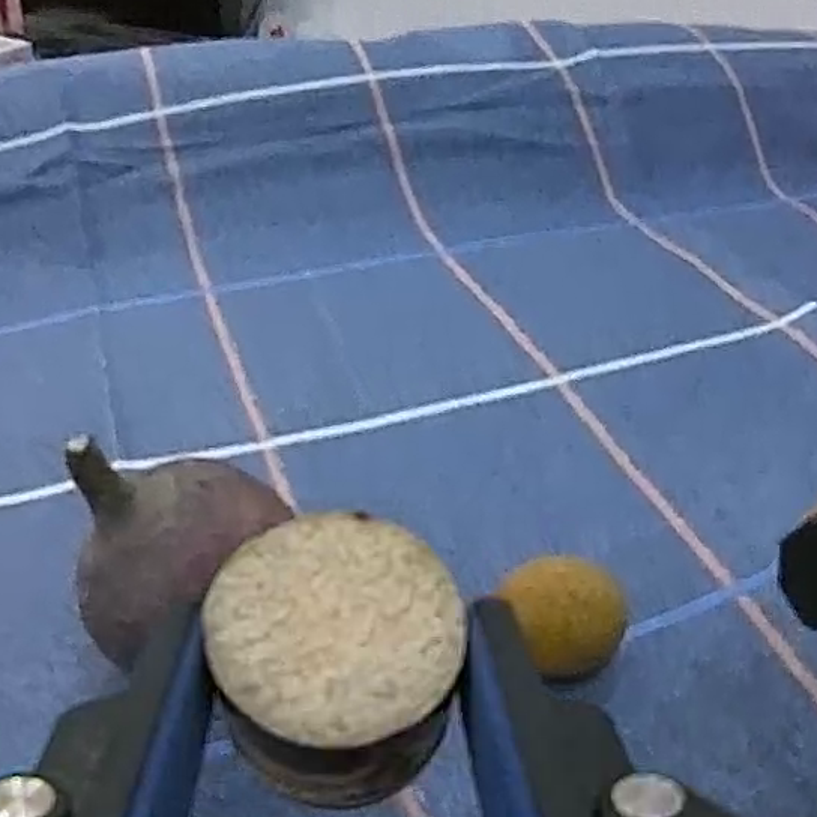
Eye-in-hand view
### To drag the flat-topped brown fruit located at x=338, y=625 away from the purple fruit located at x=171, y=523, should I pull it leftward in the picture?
No

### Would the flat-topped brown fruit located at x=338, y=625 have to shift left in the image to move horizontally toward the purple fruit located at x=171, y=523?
Yes

